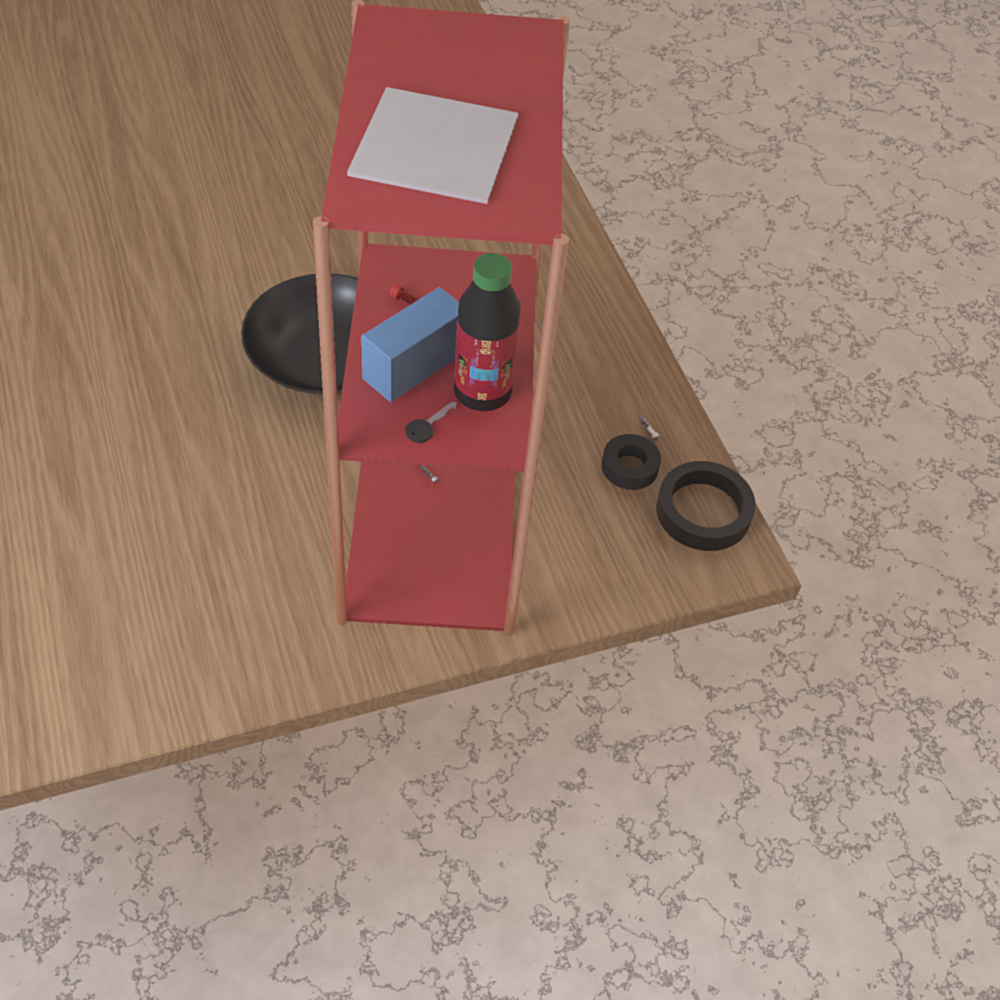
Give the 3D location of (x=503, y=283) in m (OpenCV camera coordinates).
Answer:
(0.003, -0.171, 1.070)

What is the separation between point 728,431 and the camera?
2.704 m

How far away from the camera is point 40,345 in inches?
60.39

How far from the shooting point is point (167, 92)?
182.1 centimetres

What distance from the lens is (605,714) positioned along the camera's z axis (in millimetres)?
2304

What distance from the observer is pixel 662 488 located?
1437 mm

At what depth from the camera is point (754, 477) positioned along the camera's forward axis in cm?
263.8

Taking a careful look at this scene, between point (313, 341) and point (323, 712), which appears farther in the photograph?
point (313, 341)

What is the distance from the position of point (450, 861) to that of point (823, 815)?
61.5cm

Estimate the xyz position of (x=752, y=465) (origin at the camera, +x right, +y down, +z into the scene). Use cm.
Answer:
(49.4, -6.8, 265.5)

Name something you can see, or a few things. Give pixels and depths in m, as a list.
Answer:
- tile [434, 145]: 0.981 m
- key [424, 426]: 1.154 m

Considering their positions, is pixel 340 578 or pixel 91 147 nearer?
pixel 340 578

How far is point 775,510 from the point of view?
2.592 meters

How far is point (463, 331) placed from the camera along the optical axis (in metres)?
1.109

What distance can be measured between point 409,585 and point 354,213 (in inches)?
20.17

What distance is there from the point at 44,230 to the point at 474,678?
79.4 centimetres

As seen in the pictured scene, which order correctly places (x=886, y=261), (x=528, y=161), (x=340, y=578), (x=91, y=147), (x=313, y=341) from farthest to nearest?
(x=886, y=261) > (x=91, y=147) > (x=313, y=341) > (x=340, y=578) > (x=528, y=161)

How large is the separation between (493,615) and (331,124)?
0.794m
